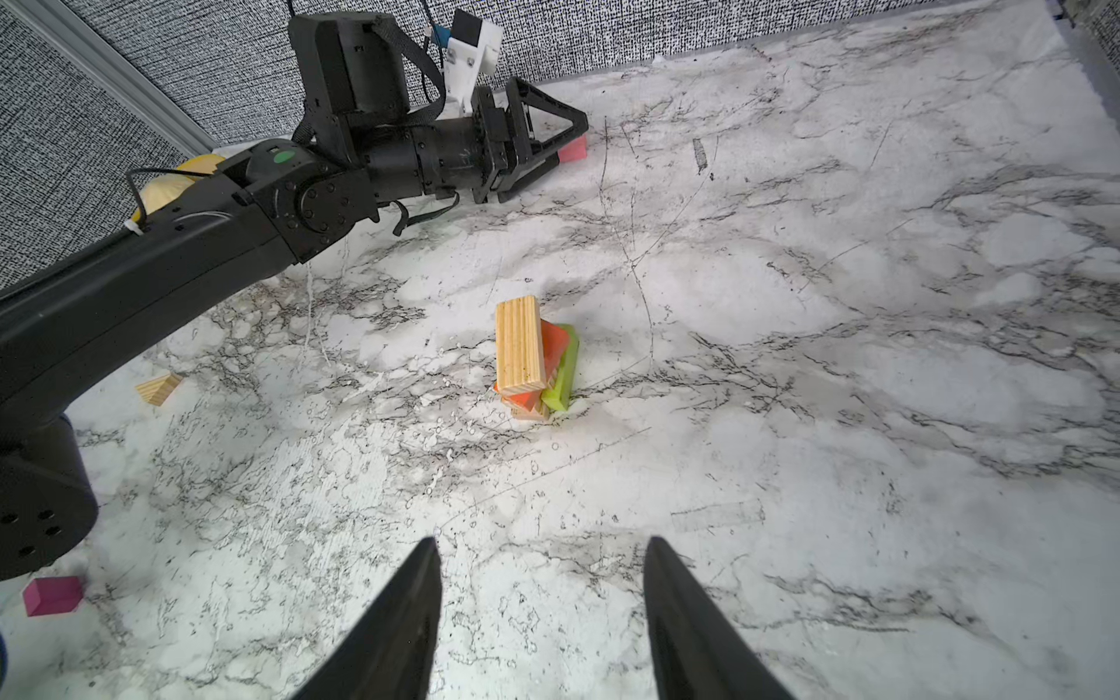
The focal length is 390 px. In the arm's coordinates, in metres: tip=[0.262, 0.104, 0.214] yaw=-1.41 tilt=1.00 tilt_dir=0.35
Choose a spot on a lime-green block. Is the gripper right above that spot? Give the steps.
Lime-green block: at (557, 397)
Spot straight below the gripper: (622, 565)
Error right in the image ≈ -0.035 m
Error up in the image ≈ 0.105 m
Image right, in the arm's axes = (cos(yaw), sin(yaw)) = (cos(-1.41), sin(-1.41)) = (0.160, -0.987)
Image up, in the arm's axes = (-sin(yaw), cos(yaw)) = (0.987, 0.160)
Move = error right × image right + error up × image up = -0.035 × (0.160, -0.987) + 0.105 × (0.987, 0.160) = (0.098, 0.051) m
Target = tip + move = (0.262, 0.104) + (0.098, 0.051) = (0.360, 0.155) m
Distance to move = √(0.098² + 0.051²) = 0.110 m
Lined up (within 0.02 m)? 0.110 ≥ 0.02, so no
